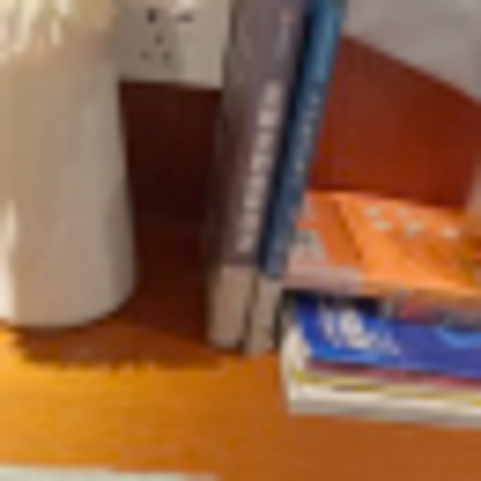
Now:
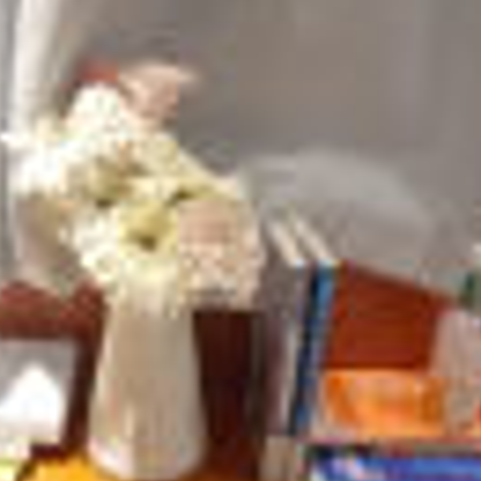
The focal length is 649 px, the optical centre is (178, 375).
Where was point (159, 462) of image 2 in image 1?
[53, 297]
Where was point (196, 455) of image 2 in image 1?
[112, 291]
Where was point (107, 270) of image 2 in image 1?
out of view
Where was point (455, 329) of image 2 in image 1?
out of view
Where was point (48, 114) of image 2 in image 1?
out of view
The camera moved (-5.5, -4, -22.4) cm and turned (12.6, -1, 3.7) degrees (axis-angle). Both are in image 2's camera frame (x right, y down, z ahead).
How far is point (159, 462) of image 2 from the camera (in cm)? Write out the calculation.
Match in image 1: (53, 297)
Lens distortion: small
Without the rotation = (53, 297) rotated by (-12.6, 1, -3.7) degrees = (65, 448)
Shift in x = 65 − 159 = -94 px
Pixels from centre = 65 − 178 = -113 px
Depth = (focal length × move right − pixels from centre × move ahead) / shift = (649 × (-5.5) − (-113) × (-22.4)) / (-94) = (-3569.5 − 2531.2) / (-94) = -6100.7 / (-94) = 64.9 cm
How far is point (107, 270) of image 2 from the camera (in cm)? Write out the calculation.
Match in image 1: out of view, so can't triangulate
Estimated depth ≈ 49.4 cm
